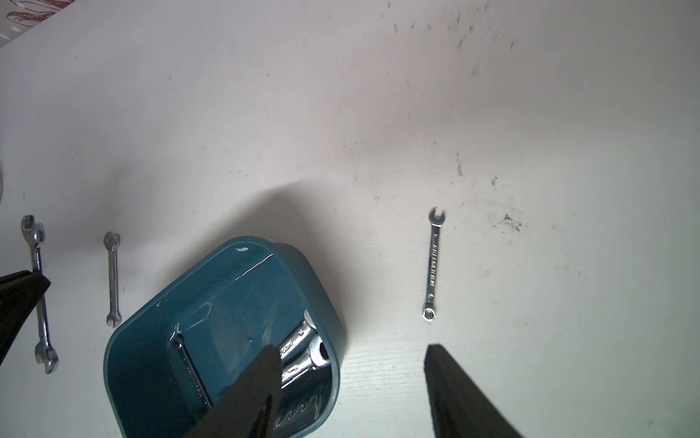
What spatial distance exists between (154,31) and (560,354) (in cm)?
58.1

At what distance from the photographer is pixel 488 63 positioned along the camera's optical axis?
23.2cm

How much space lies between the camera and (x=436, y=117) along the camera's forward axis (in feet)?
0.80

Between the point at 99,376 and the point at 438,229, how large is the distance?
491 mm

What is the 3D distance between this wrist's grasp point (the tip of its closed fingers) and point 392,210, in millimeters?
171

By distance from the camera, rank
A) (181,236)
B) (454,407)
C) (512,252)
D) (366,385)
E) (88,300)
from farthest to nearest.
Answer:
(88,300)
(181,236)
(366,385)
(512,252)
(454,407)

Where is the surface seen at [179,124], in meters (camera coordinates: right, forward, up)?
(-0.224, 0.319, 0.112)

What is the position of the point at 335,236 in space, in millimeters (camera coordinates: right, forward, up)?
(-17, 264, -20)

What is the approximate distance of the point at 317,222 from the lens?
0.27 meters

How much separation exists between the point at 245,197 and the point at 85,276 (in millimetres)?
284

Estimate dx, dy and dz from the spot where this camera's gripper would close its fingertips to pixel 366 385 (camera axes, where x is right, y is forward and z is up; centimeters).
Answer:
(1.5, 15.8, -11.2)

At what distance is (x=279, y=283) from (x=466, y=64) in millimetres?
286

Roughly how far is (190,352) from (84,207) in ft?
0.86

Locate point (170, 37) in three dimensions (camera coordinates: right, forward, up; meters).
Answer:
(-0.242, 0.327, 0.222)

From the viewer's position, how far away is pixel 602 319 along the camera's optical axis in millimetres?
206

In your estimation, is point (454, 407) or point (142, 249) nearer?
point (454, 407)

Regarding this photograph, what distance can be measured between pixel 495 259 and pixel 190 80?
0.41 m

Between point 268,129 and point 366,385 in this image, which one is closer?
point 366,385

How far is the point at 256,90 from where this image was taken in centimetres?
29.2

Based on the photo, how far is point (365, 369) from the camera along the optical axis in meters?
0.25

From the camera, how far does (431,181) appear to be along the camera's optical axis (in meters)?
0.24

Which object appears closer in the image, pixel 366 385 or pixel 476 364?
pixel 476 364

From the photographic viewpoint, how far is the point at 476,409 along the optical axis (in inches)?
2.50

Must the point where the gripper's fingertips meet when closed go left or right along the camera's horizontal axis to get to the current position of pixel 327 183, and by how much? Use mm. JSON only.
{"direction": "left", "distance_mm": 26}

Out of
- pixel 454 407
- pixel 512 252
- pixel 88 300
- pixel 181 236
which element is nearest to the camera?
pixel 454 407

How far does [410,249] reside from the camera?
24.5cm

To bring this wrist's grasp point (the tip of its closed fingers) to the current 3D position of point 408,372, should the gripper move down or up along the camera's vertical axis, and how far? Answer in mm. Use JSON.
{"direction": "down", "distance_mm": 93}
